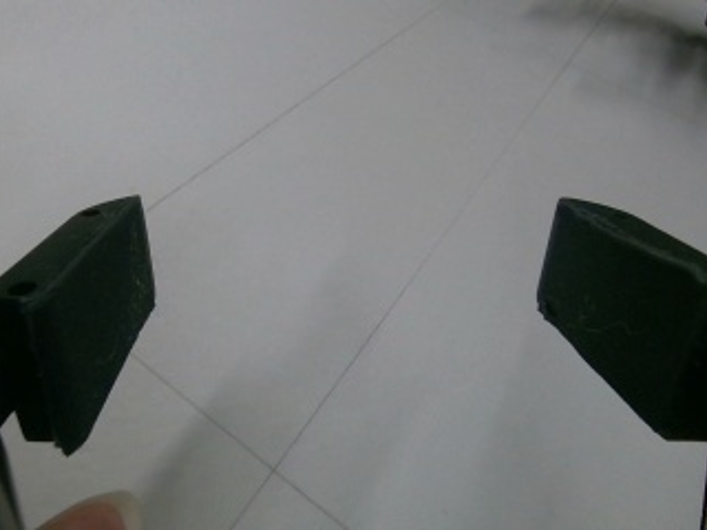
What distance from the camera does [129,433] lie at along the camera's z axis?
4.81 inches

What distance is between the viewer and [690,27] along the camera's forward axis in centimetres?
40.6

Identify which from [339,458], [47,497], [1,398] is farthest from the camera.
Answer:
[339,458]

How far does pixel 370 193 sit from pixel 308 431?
0.10 meters

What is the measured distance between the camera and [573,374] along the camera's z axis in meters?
0.17

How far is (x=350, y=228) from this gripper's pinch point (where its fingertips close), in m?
0.08

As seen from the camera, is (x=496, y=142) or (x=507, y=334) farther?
(x=496, y=142)

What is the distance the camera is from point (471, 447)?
0.14 metres

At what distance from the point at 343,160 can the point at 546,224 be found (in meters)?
0.09

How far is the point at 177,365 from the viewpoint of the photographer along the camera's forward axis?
0.14m

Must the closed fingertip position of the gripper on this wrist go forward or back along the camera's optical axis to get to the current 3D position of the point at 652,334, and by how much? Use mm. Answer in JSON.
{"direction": "back", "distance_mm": 32}

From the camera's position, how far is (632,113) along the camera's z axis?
296 millimetres

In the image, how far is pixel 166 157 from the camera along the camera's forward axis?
0.19 metres

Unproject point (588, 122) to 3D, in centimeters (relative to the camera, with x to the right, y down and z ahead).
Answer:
(13.1, -8.0, 27.8)

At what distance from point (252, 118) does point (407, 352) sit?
12.6 cm

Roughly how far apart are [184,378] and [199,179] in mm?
82

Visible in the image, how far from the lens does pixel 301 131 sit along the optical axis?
0.705 ft

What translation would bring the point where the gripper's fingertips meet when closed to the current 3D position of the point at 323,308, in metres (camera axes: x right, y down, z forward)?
(-0.006, 0.019, 0.053)

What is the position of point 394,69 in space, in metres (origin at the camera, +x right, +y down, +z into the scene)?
(0.022, -0.107, 0.265)

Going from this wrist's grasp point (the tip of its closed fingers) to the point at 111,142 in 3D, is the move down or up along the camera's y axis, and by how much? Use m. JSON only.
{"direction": "up", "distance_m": 0.044}

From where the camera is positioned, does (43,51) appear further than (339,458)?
Yes

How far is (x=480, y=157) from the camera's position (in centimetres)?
23.4

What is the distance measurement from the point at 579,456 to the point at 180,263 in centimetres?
14.0

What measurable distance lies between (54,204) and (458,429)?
0.15 meters

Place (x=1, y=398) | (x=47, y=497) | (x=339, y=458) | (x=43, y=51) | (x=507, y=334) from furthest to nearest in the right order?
(x=43, y=51), (x=507, y=334), (x=339, y=458), (x=47, y=497), (x=1, y=398)

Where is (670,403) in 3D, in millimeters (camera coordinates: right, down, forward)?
(46, 20, 73)

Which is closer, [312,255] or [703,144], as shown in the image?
[312,255]
